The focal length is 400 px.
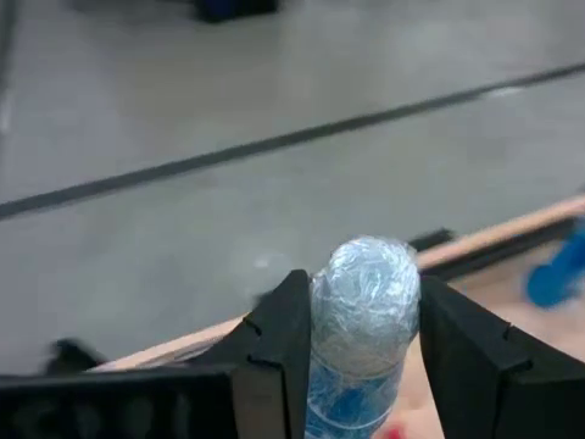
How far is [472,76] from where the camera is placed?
1.978 meters

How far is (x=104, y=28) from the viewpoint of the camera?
232.6 centimetres

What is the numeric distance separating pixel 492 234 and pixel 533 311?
0.093 metres

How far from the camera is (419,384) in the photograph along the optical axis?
1.140 ft

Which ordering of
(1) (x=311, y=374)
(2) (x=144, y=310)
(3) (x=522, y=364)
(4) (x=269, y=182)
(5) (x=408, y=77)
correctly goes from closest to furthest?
(3) (x=522, y=364) → (1) (x=311, y=374) → (2) (x=144, y=310) → (4) (x=269, y=182) → (5) (x=408, y=77)

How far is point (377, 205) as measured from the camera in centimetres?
151.1

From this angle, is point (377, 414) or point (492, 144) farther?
point (492, 144)

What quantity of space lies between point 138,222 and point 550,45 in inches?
92.67

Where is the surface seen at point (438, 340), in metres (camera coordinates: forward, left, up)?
(0.085, -0.032, -0.027)

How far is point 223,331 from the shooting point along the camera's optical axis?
0.378 m

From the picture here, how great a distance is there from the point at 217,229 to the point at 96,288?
1.416ft

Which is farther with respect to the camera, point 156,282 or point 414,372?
point 156,282

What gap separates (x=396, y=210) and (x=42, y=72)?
188.6cm

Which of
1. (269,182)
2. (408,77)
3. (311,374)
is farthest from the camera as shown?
(408,77)

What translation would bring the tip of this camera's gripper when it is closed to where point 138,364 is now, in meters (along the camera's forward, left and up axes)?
(0.254, 0.157, -0.108)

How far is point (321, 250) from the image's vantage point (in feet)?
4.606

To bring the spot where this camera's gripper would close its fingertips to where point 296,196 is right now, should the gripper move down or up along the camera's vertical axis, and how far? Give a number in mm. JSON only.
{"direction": "up", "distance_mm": 108}

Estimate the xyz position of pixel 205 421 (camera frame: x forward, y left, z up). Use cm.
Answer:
(3.8, 0.8, -1.9)

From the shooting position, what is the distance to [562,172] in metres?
1.561

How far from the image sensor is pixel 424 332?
0.092 metres

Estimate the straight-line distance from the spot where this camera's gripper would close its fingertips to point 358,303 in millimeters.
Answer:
21

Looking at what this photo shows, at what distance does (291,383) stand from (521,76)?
2.373 metres

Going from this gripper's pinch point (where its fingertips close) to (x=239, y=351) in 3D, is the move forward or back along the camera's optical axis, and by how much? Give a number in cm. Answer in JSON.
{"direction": "back", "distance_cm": 4.2}

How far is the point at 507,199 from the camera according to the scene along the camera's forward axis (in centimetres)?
149.1

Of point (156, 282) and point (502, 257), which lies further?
point (156, 282)

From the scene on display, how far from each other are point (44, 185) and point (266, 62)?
1.174m

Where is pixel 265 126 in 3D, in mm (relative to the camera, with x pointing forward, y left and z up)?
(1810, 119, 421)
